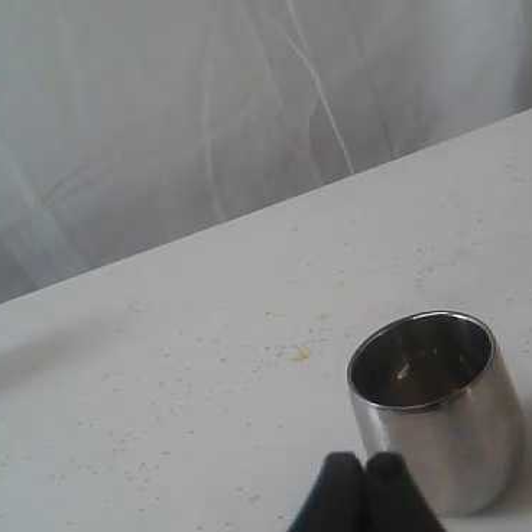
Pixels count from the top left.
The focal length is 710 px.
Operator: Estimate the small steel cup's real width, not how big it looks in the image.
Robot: 7.2 centimetres
